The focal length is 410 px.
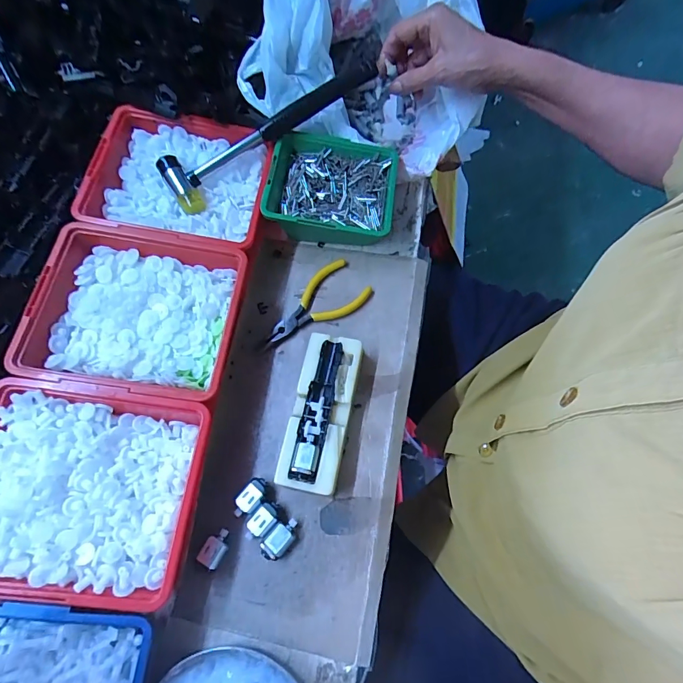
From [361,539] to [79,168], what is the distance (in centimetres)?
45.0

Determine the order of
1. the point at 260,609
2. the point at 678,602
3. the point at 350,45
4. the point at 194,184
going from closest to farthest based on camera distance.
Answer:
the point at 678,602 < the point at 260,609 < the point at 194,184 < the point at 350,45

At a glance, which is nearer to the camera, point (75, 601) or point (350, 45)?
point (75, 601)

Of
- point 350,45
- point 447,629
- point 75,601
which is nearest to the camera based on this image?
point 75,601

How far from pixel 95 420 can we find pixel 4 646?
0.155m

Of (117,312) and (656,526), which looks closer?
(656,526)

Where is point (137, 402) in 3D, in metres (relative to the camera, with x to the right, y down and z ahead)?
(-0.162, 0.048, 0.325)

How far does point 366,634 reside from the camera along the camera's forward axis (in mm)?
311

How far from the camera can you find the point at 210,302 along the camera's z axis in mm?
385

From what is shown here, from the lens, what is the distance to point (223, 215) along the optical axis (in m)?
0.418

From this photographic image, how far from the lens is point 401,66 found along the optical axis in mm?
437

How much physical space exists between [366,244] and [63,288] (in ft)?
0.939

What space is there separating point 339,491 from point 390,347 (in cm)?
13.8

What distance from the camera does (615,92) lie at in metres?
0.372

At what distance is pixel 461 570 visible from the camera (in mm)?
392

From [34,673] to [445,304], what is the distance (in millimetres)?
473

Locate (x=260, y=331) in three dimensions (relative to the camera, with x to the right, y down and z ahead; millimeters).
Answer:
(-80, -10, 406)

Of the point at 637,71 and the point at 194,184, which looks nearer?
the point at 194,184

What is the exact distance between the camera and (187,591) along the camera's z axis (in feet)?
1.081

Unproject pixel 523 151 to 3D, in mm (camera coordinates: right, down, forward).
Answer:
(562, -589, 1270)

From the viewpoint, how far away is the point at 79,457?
31.0 centimetres

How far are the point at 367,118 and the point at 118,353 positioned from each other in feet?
1.240

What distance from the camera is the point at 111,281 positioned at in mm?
374
